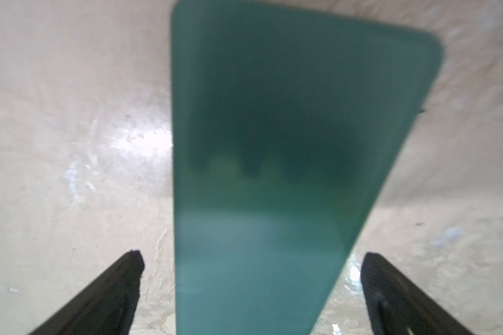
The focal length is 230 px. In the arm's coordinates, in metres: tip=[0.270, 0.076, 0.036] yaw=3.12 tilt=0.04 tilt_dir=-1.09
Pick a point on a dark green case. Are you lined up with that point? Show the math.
Dark green case: at (300, 90)
Where the gripper would land: (254, 225)
Error right in the picture ≈ 0.017 m
Error up in the picture ≈ 0.064 m
Picture right, in the arm's axes = (cos(yaw), sin(yaw)) = (cos(3.12), sin(3.12)) = (-1.000, 0.022)
Picture up, in the arm's axes = (-sin(yaw), cos(yaw)) = (-0.022, -1.000)
Move = error right × picture right + error up × picture up = 0.017 × (-1.000, 0.022) + 0.064 × (-0.022, -1.000) = (-0.018, -0.064) m
New position = tip + move = (0.270, 0.076) + (-0.018, -0.064) = (0.252, 0.012) m
Distance to move = √((-0.018)² + (-0.064)²) = 0.066 m
Lined up (within 0.02 m)? 0.066 ≥ 0.02, so no
